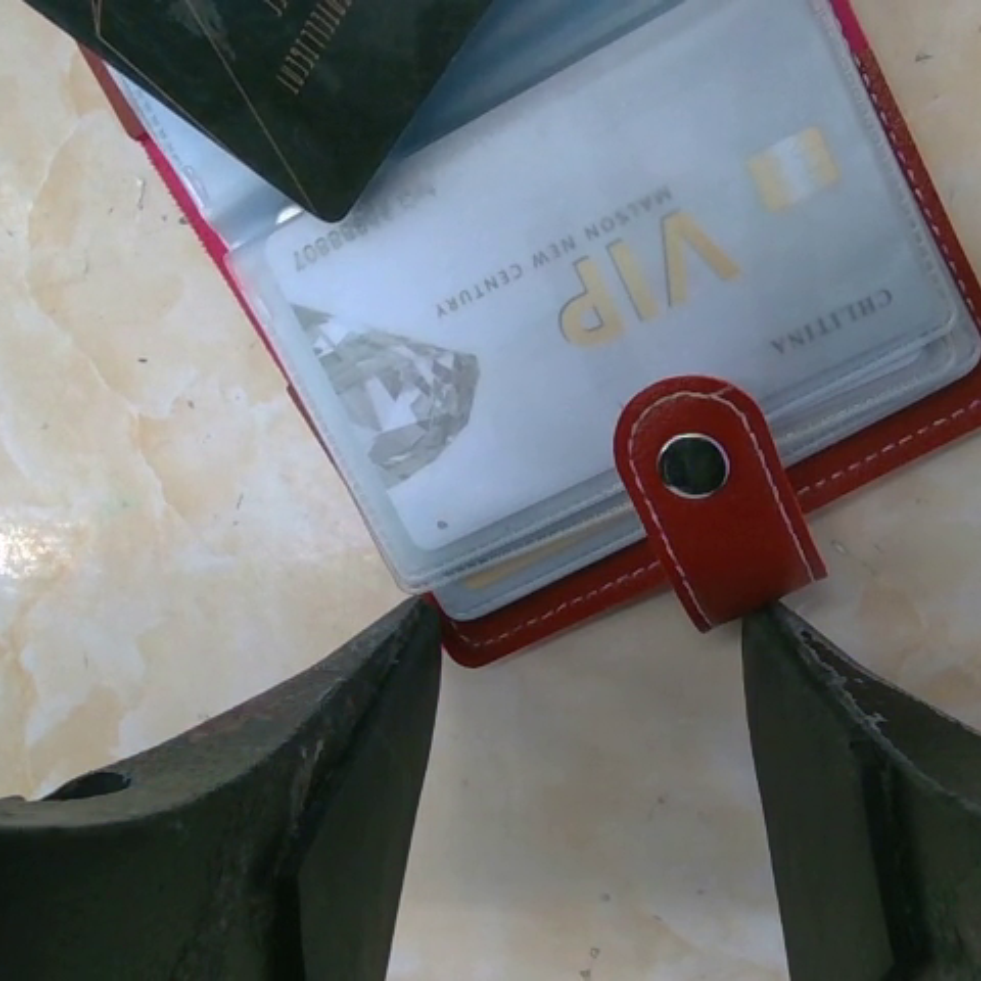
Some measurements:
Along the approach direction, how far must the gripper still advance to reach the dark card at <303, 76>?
~1.5 in.

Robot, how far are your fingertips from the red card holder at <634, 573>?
~0.5 in.

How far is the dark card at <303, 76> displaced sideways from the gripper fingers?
Left 1.5 in.

